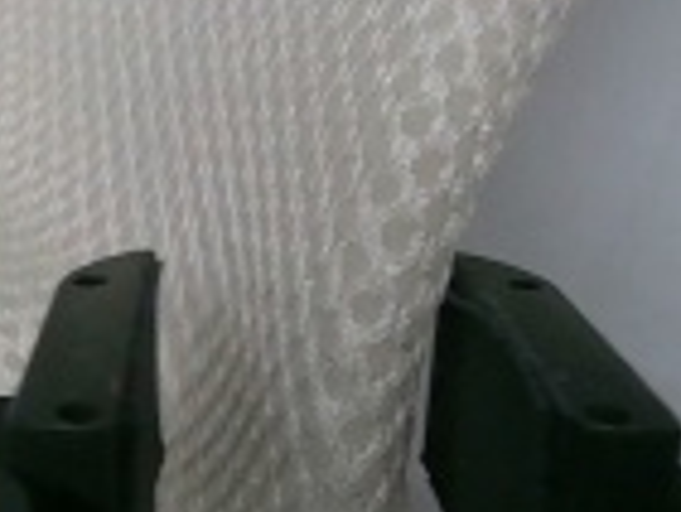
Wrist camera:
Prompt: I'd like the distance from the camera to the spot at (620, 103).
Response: 154 millimetres

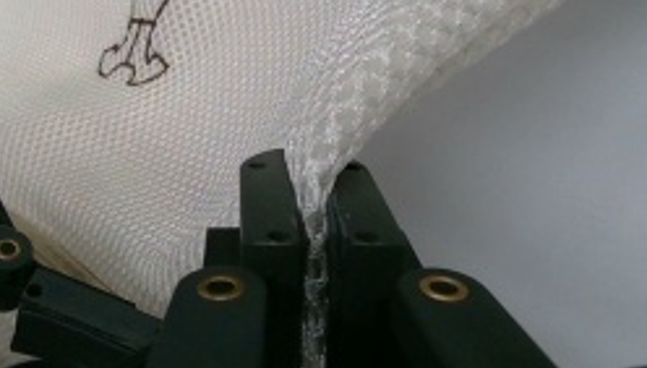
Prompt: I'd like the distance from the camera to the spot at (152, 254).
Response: 182 millimetres

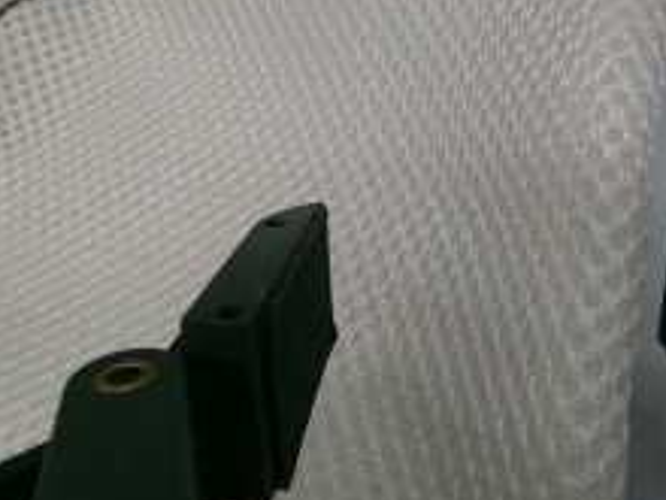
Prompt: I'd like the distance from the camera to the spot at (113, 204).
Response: 166 millimetres

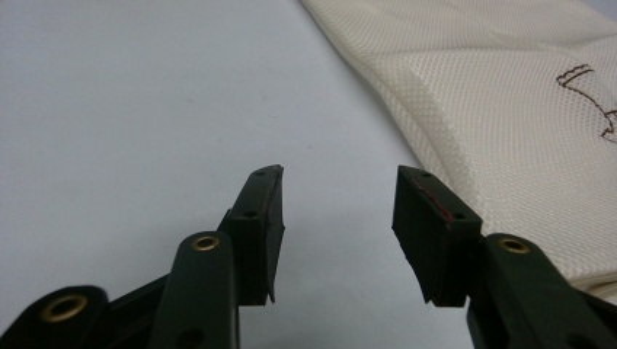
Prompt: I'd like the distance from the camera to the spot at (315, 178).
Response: 177 millimetres

